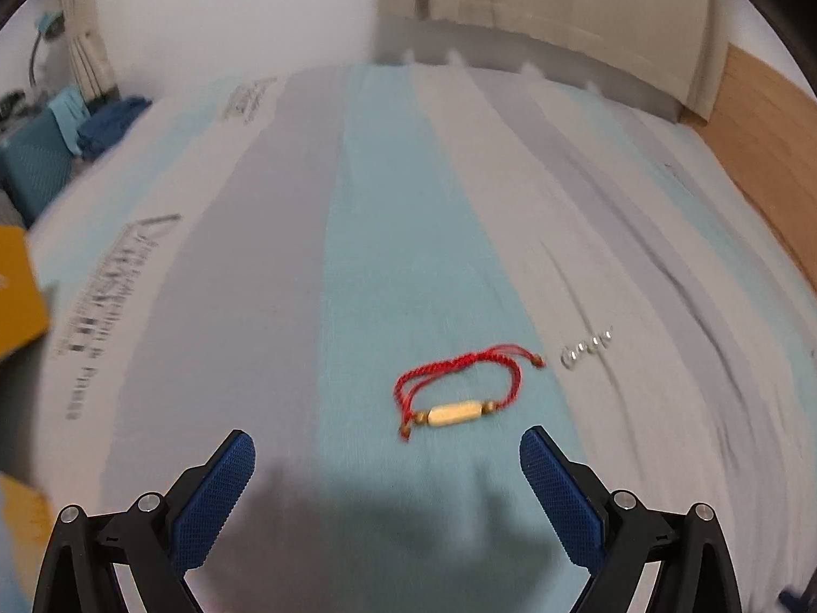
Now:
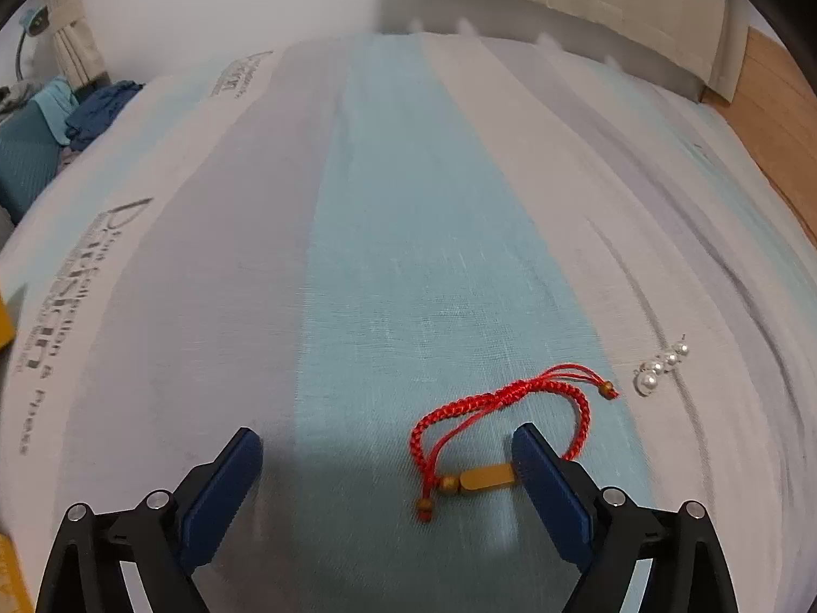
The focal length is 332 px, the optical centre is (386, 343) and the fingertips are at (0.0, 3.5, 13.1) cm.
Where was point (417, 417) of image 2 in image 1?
[399, 375]
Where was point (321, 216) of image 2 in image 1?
[329, 239]
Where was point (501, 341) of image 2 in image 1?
[459, 326]
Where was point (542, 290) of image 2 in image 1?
[491, 291]
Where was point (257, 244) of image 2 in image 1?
[280, 260]
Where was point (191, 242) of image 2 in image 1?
[225, 256]
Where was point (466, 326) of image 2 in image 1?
[435, 316]
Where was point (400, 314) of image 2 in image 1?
[389, 309]
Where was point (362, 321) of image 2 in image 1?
[362, 314]
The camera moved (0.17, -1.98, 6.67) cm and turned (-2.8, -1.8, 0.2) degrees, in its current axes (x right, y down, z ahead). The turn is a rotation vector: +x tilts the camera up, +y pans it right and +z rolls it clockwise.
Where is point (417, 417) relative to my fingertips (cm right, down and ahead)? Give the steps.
Match in image 1: (399, 375)
Lens distortion: small
Corrected for the turn = (399, 375) rotated by (2.8, 1.8, -0.2) degrees = (409, 359)
Disparity in y = 359 - 417 = -58 px
Pixels from centre = 359 - 343 = 16 px
Depth = (focal length · move down - pixels from centre · move ahead) / disparity = (332 · (-1.98) - 16 · 6.67) / (-58) = (-657.36 - 106.72) / (-58) = -764.08 / (-58) = 13.2 cm
Right of the camera = (x - centre x) · depth / focal length = (417 - 386) · 13.2 / 332 = 1.2 cm
Down from the camera = (y - centre y) · depth / focal length = (417 - 343) · 13.2 / 332 = 2.9 cm
From the fingertips = (right, down, depth) - fingertips = (1.2, 2.9, 13.2) - (0.0, 3.5, 13.1) = (1.2, -0.6, 0.1) cm
Between the fingers? yes
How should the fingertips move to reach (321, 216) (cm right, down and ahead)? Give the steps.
Match in image 1: (329, 239)
Lens distortion: too large to triangulate
Depth ≈ 19.7 cm
Right of the camera ≈ -4.2 cm
Down from the camera ≈ -8.0 cm
From the fingertips = (right, down, depth) - fingertips = (-4.2, -8.0, 19.7) - (0.0, 3.5, 13.1) = (-4.2, -11.5, 6.6) cm
Between the fingers? no
